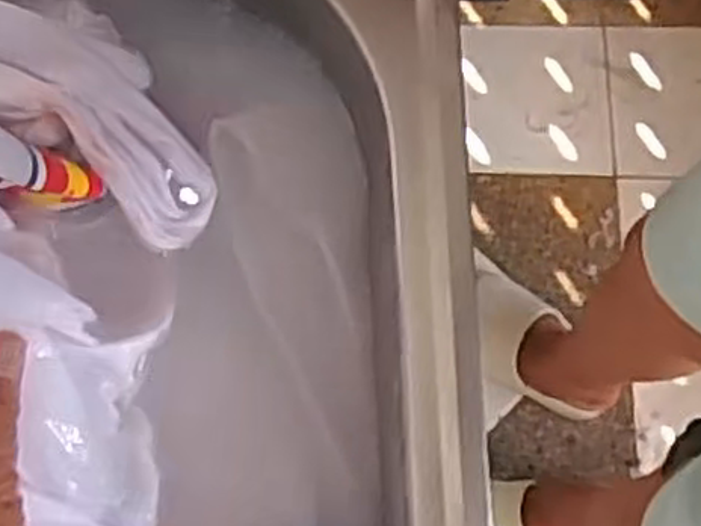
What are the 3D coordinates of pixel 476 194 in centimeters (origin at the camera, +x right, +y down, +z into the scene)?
(14.8, -8.3, 124.2)

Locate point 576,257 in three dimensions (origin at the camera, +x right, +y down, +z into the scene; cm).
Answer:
(26.1, -0.8, 124.1)

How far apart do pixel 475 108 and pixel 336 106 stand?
0.859 meters

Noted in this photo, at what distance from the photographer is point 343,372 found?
41.3cm

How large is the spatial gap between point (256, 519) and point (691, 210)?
359 millimetres

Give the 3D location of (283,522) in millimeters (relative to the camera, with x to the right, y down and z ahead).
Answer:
(-27, 99, 400)

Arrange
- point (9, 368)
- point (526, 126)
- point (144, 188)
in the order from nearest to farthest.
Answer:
point (9, 368), point (144, 188), point (526, 126)

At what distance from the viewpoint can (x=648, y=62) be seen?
1.306 meters

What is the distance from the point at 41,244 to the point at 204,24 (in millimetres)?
124

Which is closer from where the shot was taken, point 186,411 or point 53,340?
point 53,340

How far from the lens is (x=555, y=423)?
3.908 ft

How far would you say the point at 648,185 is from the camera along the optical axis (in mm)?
1266

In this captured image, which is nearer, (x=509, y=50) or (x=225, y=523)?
(x=225, y=523)

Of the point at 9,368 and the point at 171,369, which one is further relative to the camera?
the point at 171,369

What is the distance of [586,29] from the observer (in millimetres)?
1306

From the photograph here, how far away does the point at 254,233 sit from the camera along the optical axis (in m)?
0.421

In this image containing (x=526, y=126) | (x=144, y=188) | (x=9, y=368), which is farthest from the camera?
(x=526, y=126)

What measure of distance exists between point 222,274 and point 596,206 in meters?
0.905

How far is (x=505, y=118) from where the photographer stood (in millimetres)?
1271

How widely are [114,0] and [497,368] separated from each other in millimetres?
818

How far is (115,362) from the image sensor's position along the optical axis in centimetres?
39.2

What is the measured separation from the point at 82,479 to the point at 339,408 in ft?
0.337

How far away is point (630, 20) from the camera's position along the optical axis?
4.281 feet
